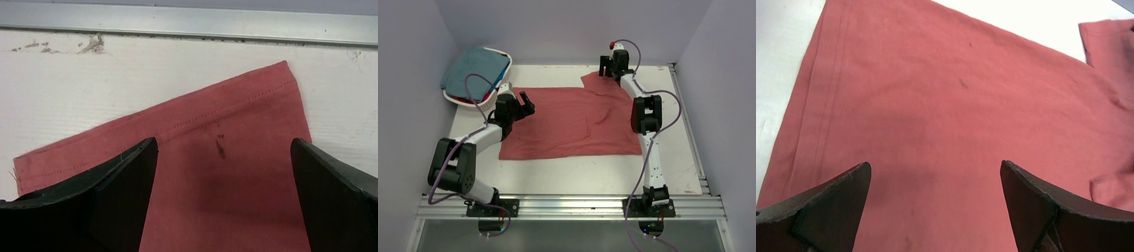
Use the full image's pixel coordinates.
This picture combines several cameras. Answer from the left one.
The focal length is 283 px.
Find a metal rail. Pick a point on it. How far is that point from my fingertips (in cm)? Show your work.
Where the fingertips would meet: at (223, 145), depth ≈ 14.9 cm
Metal rail: at (220, 24), depth ≈ 18.7 cm
Forward = object depth - fingertip depth = 18.7 - 14.9 = 3.8 cm
Right of the fingertips ≈ -0.2 cm
Down from the fingertips ≈ -7.5 cm
Straight-line distance = sqrt(forward^2 + right^2 + down^2) = sqrt(3.8^2 + (-0.2)^2 + (-7.5)^2) = 8.4 cm
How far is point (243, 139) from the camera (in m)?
0.17
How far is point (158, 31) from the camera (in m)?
0.19
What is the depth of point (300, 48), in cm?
17.8
